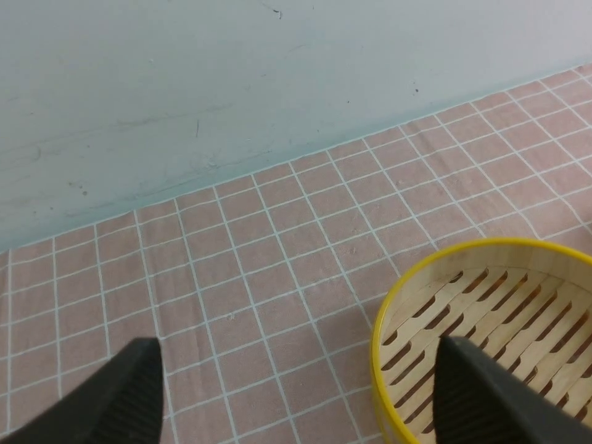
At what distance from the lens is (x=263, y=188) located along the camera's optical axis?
668mm

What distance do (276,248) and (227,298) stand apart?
0.078 m

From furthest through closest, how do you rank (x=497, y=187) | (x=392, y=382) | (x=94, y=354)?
1. (x=497, y=187)
2. (x=94, y=354)
3. (x=392, y=382)

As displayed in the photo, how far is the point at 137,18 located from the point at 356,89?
26.4cm

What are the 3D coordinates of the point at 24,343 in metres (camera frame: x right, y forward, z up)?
(-0.274, 0.556, -0.122)

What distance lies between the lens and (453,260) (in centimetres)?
50.0

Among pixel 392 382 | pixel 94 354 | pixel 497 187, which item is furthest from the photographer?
pixel 497 187

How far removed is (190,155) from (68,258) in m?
0.182

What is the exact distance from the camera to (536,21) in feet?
2.234

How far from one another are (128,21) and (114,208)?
0.746 ft

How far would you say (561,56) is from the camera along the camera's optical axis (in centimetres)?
73.5

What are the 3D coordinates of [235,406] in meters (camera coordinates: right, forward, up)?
(-0.053, 0.485, -0.161)

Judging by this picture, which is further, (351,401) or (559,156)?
(559,156)

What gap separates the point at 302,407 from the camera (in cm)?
47.8

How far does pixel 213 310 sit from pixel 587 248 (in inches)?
14.67

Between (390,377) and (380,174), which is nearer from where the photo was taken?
(390,377)

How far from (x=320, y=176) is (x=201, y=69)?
19.4 cm

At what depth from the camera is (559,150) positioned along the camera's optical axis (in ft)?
2.138

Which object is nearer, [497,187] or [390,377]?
[390,377]

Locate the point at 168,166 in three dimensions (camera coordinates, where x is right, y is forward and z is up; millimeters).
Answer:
(-145, 632, 63)

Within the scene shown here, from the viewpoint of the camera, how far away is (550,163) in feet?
2.098

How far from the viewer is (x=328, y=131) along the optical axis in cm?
68.2

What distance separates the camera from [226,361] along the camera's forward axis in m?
0.516
